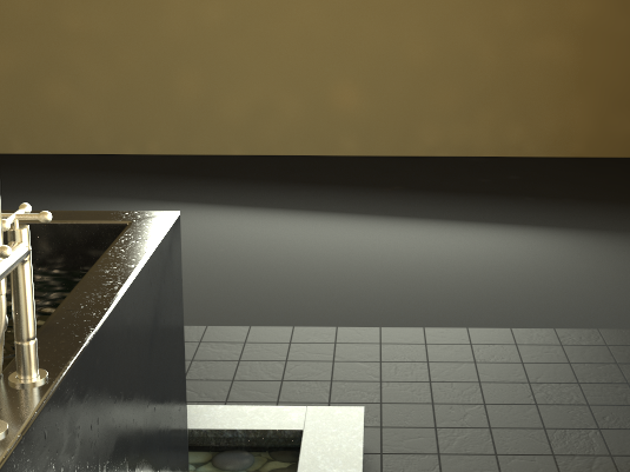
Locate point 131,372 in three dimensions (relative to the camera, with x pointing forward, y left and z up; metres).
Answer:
(1.97, 0.34, -0.25)

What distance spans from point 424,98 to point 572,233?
1.87 m

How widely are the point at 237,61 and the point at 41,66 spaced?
1218mm

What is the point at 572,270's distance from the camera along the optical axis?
4.35m

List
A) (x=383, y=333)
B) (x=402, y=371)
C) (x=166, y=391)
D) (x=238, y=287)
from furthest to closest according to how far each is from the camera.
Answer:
(x=238, y=287), (x=383, y=333), (x=402, y=371), (x=166, y=391)

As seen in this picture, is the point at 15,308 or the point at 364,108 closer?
the point at 15,308

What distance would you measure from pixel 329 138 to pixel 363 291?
101 inches

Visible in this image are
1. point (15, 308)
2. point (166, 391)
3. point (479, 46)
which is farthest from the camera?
point (479, 46)

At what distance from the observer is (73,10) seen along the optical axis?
253 inches

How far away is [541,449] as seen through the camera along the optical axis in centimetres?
287

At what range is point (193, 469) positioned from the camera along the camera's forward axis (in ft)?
9.13

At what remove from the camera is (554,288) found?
4.13 m

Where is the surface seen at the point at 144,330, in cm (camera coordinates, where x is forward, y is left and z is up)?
(207, 33, -18)

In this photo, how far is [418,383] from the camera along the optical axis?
10.8ft

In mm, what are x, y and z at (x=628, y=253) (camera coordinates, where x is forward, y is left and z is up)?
(4557, -1381, -79)

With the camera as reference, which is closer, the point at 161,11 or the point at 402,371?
the point at 402,371

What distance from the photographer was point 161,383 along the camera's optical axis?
7.38ft

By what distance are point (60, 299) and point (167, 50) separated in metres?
4.48

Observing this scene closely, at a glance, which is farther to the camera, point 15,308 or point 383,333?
point 383,333

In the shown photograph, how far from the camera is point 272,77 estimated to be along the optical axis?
6462 millimetres

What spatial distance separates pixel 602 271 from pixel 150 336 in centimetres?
268

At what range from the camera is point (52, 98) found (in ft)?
21.6

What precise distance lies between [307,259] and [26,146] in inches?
113
